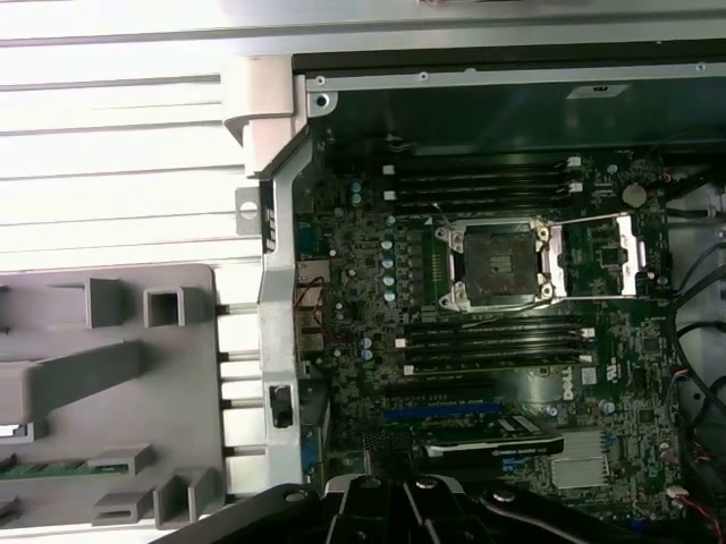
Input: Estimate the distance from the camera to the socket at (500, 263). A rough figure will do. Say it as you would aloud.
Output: thirty-six centimetres
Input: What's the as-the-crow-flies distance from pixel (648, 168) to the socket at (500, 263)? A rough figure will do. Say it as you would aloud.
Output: fifteen centimetres
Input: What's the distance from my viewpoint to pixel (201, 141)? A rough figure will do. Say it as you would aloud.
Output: thirty-eight centimetres
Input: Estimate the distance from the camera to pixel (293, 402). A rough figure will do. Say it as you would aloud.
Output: twenty-one centimetres
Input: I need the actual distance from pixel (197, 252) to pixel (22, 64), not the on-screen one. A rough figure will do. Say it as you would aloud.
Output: twenty-two centimetres
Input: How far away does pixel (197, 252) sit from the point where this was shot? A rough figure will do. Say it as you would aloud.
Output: thirty-eight centimetres
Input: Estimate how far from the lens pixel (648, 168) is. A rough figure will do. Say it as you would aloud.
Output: thirty-seven centimetres
